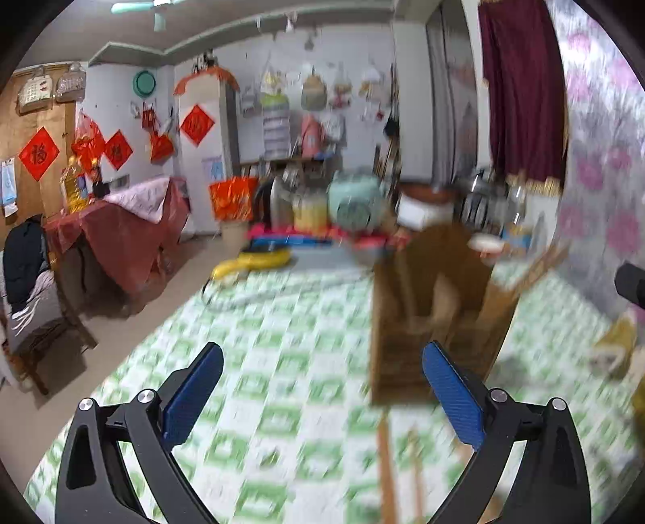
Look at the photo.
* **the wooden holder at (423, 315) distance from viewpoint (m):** 0.259
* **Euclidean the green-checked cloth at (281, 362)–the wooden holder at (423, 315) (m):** 0.196
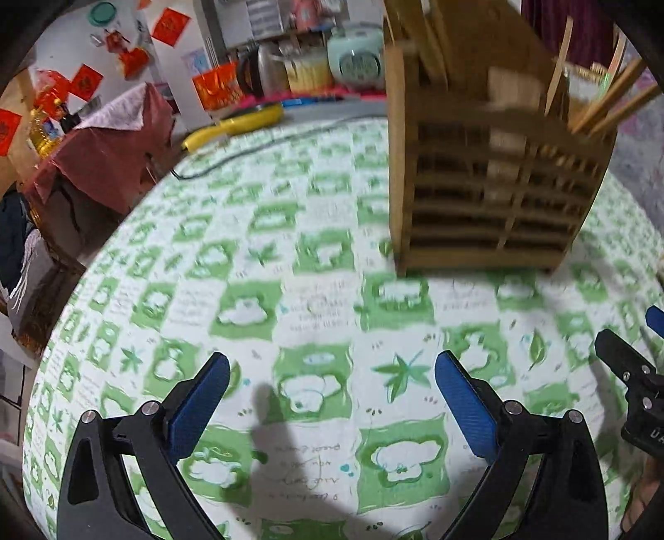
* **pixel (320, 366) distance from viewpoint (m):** 0.132
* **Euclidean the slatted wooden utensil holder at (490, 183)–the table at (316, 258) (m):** 0.125
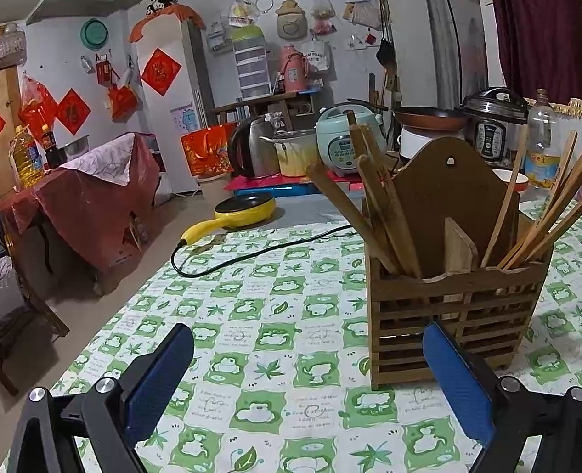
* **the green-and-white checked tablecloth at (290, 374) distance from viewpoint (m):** 0.246
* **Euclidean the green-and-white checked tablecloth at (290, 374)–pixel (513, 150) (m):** 0.906
